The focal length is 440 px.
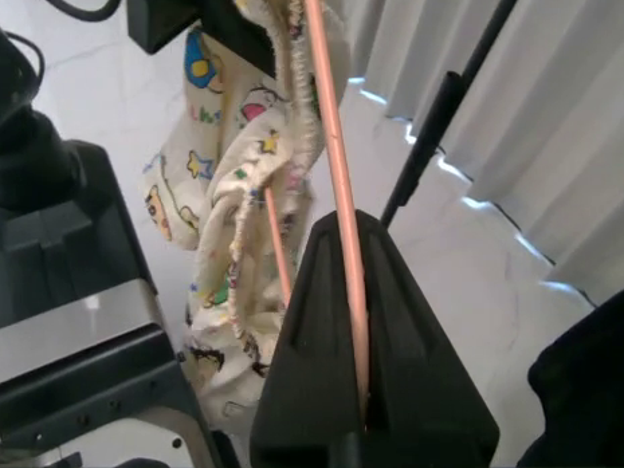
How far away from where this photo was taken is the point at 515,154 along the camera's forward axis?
1507 millimetres

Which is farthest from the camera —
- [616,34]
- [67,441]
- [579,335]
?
[616,34]

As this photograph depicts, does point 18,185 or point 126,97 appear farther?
point 126,97

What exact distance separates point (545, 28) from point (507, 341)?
0.94 metres

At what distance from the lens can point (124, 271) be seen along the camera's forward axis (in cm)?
41.6

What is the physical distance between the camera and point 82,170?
0.47m

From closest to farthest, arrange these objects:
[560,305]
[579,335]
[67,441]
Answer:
[67,441] → [579,335] → [560,305]

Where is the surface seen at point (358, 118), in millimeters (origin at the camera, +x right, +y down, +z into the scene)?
(201, -493, 1864)

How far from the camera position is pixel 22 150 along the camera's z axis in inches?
15.38

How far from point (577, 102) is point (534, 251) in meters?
0.52

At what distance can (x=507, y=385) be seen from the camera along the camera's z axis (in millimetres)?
1204

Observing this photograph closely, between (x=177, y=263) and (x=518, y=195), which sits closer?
(x=177, y=263)

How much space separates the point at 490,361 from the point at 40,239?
118.4 cm

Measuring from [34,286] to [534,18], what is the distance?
147.7 cm

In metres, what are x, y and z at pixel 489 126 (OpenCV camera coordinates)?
(0.651, -0.394, 1.597)

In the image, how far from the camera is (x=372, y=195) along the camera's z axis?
158.1cm

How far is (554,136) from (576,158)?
104mm

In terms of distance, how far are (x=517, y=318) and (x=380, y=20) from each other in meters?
1.29

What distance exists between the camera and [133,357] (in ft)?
1.25

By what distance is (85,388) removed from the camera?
0.37 metres

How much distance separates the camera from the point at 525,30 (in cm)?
134.8

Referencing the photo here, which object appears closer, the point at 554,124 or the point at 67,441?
the point at 67,441

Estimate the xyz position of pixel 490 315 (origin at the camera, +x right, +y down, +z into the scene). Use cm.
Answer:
(55.2, 25.4, 134.4)
